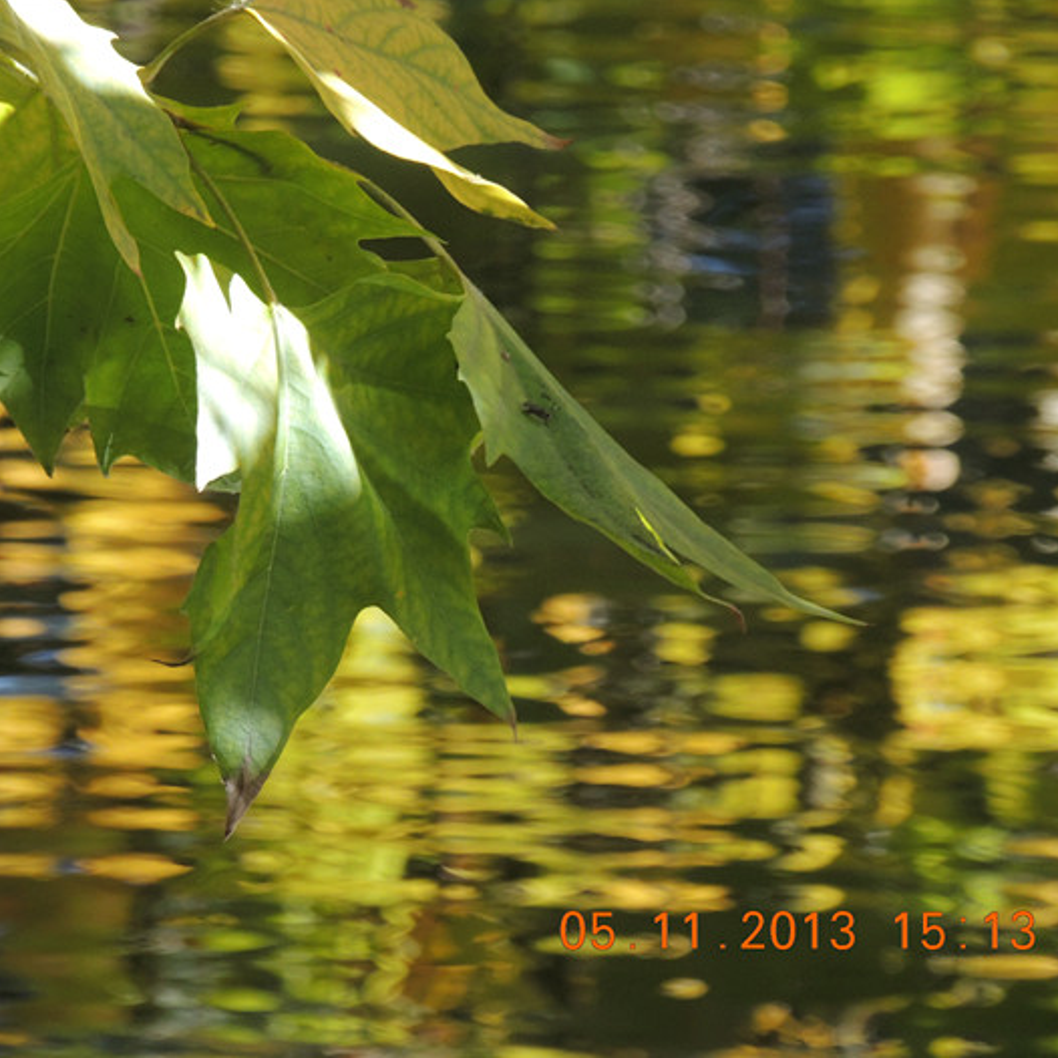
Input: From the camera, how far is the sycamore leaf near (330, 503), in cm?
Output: About 77.7 centimeters.
